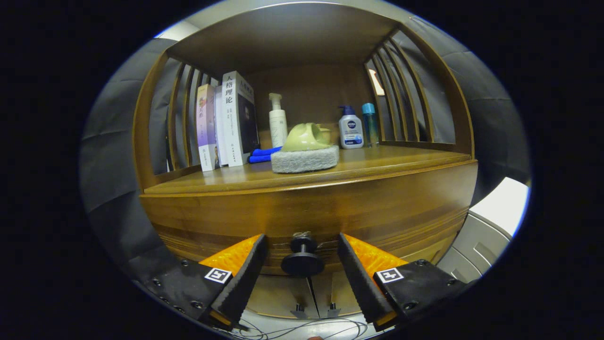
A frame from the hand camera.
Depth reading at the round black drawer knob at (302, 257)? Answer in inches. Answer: about 4.3 in
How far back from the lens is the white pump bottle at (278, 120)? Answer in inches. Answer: about 14.2 in
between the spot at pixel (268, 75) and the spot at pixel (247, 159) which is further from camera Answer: the spot at pixel (268, 75)
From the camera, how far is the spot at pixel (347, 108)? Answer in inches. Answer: about 14.6 in
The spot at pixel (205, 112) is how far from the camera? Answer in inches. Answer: about 10.3 in
